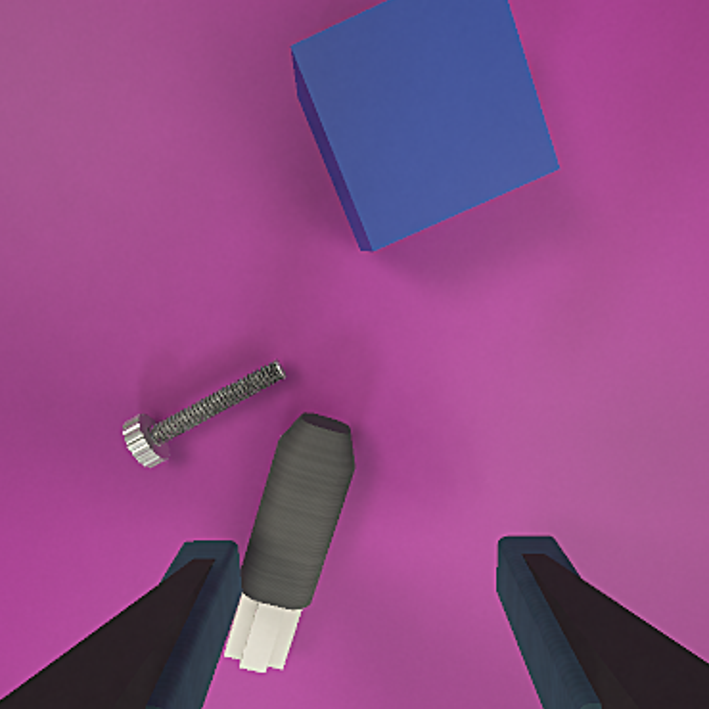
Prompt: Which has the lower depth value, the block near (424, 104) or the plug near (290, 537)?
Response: The block

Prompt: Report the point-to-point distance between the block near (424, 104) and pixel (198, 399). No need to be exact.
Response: 6 cm

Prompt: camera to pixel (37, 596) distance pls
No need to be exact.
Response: 12 cm

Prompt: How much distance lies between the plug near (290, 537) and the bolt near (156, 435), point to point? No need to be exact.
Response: 3 cm

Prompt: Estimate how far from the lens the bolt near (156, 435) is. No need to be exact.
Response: 11 cm

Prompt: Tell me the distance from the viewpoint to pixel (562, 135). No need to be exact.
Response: 11 cm

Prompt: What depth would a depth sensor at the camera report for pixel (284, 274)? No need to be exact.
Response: 11 cm

